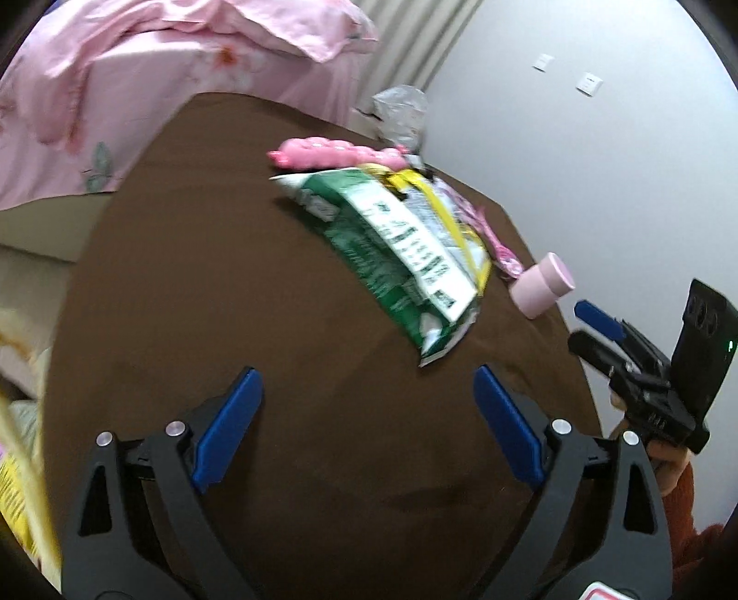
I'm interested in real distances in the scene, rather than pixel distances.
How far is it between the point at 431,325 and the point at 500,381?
0.080 meters

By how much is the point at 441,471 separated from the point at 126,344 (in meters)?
0.177

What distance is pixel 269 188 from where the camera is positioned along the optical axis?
19.1 cm

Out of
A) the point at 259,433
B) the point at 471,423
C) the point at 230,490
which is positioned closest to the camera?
the point at 230,490

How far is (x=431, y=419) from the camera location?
0.155 metres

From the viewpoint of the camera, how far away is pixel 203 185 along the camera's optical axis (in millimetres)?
162

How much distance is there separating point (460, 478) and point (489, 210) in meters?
0.408

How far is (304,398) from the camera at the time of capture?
0.415 ft

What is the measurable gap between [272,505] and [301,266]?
131 millimetres

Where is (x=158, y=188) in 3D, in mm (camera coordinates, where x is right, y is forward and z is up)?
(-137, 141, 71)

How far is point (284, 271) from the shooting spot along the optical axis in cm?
16.0

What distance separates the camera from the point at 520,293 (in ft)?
0.934

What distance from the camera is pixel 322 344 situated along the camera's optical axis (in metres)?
0.148

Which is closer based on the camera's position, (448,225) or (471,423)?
(471,423)

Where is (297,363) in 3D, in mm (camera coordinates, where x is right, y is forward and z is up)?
(-33, 134, -33)

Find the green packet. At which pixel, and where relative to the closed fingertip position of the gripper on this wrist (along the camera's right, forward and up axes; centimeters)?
[397,263], offset (2.0, 4.3, 5.4)

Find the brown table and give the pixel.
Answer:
(258, 286)

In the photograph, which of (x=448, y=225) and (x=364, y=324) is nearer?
(x=364, y=324)

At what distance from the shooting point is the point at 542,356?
26.5 cm
